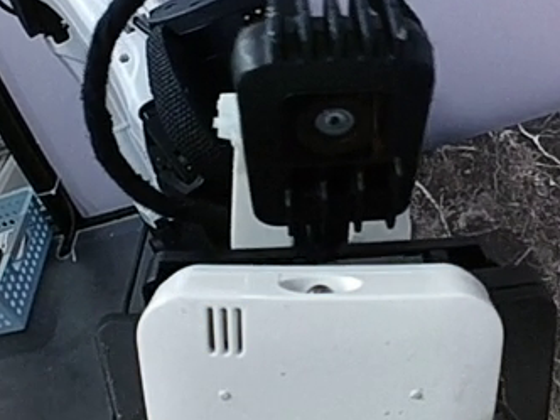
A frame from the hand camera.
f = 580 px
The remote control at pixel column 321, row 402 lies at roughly 84 millimeters from the camera.
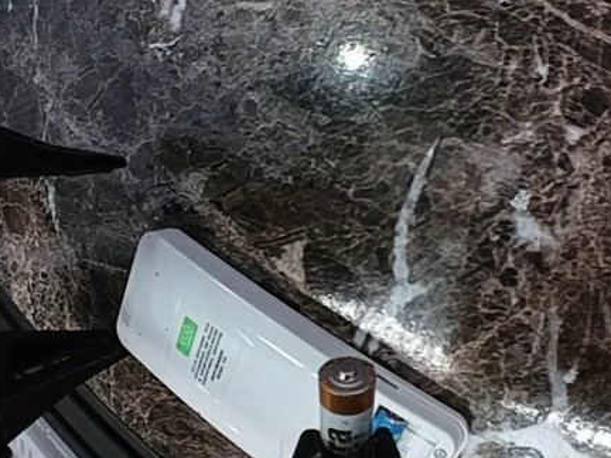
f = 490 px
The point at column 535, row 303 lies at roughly 130 millimeters from the camera.
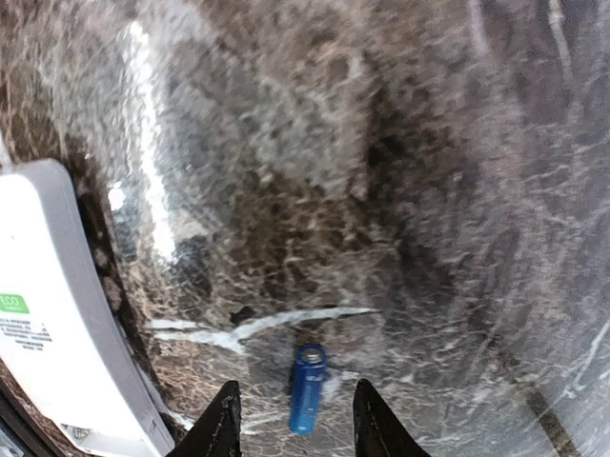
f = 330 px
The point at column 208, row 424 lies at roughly 67 millimeters from the camera.
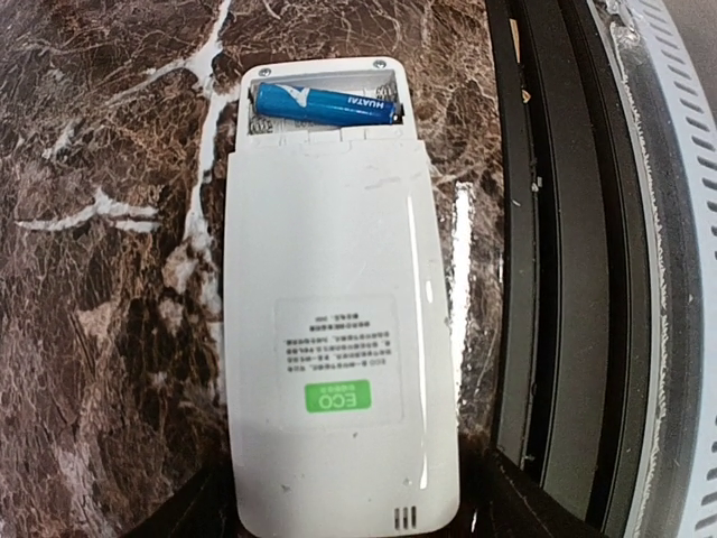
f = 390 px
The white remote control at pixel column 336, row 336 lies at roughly 87 millimeters from the camera.
